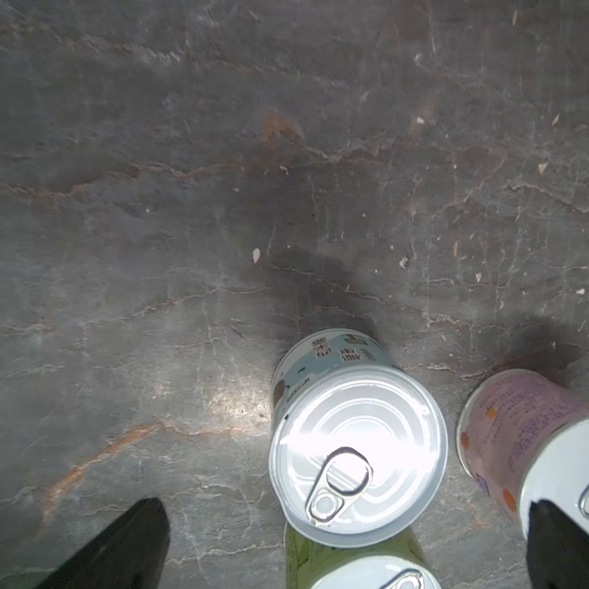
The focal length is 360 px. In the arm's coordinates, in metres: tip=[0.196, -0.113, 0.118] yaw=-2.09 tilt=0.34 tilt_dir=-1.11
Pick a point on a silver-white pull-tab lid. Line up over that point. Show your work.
Silver-white pull-tab lid: pixel (343, 480)
Spot straight below the gripper: (312, 428)
Gap right in the picture ≈ 0.013 m
Gap up in the picture ≈ -0.025 m
Picture right, in the arm's axes = (cos(yaw), sin(yaw)) = (cos(-2.09), sin(-2.09)) = (-0.496, -0.868)
Picture up, in the arm's axes = (-sin(yaw), cos(yaw)) = (0.868, -0.496)
Move = gap right × picture right + gap up × picture up = 0.013 × (-0.496, -0.868) + (-0.025) × (0.868, -0.496) = (-0.028, 0.001) m
New position = tip + move = (0.196, -0.113) + (-0.028, 0.001) = (0.168, -0.112) m
Length of the move = √((-0.028)² + 0.001²) = 0.028 m
Lined up already (within 0.02 m)? 0.028 ≥ 0.02, so no
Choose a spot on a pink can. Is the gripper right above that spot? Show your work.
Pink can: pixel (539, 446)
Spot straight below the gripper: (312, 428)
Gap right in the picture ≈ 0.105 m
Gap up in the picture ≈ -0.021 m
Picture right, in the arm's axes = (cos(yaw), sin(yaw)) = (cos(-2.09), sin(-2.09)) = (-0.496, -0.868)
Picture up, in the arm's axes = (-sin(yaw), cos(yaw)) = (0.868, -0.496)
Move = gap right × picture right + gap up × picture up = 0.105 × (-0.496, -0.868) + (-0.021) × (0.868, -0.496) = (-0.070, -0.081) m
New position = tip + move = (0.196, -0.113) + (-0.070, -0.081) = (0.126, -0.194) m
Length of the move = √((-0.070)² + (-0.081)²) = 0.107 m
Lined up (within 0.02 m)? 0.107 ≥ 0.02, so no
